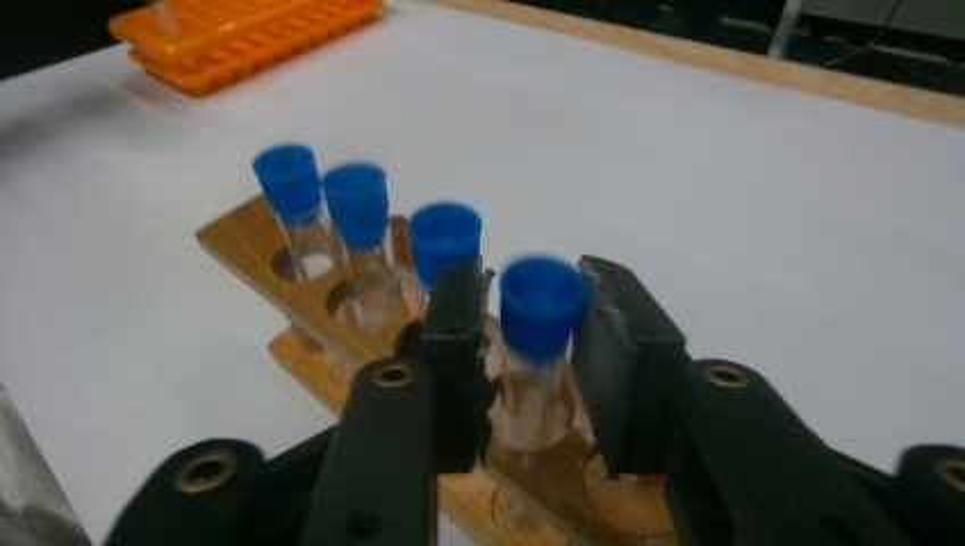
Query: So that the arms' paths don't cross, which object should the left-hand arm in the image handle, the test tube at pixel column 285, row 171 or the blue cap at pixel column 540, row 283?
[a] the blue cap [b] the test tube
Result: b
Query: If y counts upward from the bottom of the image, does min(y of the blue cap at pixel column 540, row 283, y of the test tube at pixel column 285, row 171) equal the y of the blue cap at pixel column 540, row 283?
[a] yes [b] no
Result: a
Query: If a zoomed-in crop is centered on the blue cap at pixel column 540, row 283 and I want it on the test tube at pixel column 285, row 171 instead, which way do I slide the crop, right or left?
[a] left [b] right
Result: a
